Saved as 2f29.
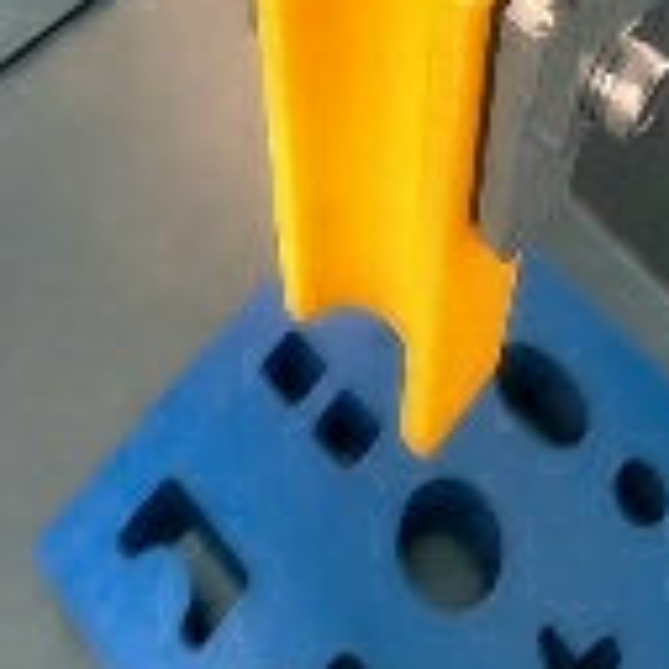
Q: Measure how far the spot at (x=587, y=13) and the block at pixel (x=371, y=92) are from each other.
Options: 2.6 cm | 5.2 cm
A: 5.2 cm
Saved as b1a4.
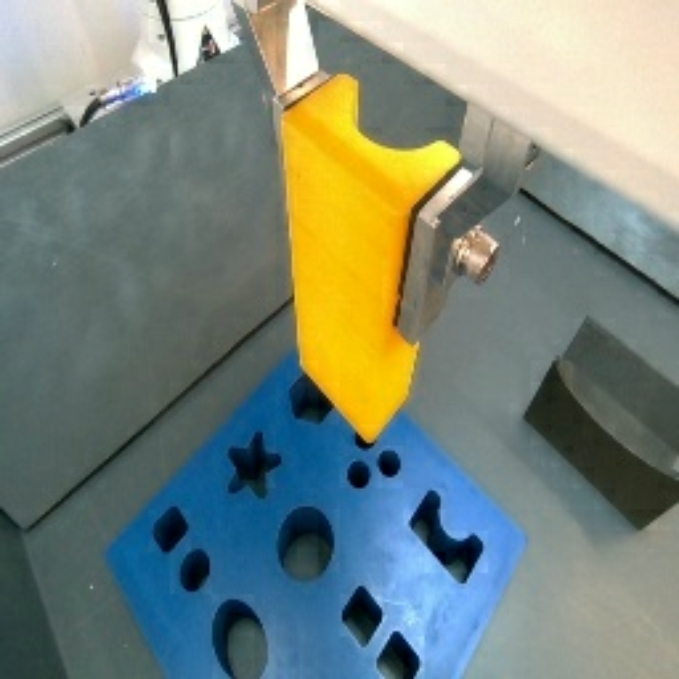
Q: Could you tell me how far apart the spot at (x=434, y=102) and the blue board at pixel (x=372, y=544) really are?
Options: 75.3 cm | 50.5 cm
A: 50.5 cm
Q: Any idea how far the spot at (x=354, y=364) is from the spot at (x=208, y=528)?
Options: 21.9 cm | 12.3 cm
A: 21.9 cm
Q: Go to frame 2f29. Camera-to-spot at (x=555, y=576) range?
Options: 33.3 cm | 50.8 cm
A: 33.3 cm
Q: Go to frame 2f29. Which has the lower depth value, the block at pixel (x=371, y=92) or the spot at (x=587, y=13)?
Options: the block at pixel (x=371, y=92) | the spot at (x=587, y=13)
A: the spot at (x=587, y=13)
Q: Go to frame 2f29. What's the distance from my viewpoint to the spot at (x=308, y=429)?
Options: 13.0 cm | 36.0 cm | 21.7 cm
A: 36.0 cm
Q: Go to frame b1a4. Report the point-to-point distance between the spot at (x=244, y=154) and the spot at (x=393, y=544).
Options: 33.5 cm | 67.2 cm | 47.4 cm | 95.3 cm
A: 33.5 cm
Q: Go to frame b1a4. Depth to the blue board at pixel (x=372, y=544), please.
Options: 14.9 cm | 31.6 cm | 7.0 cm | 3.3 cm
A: 31.6 cm
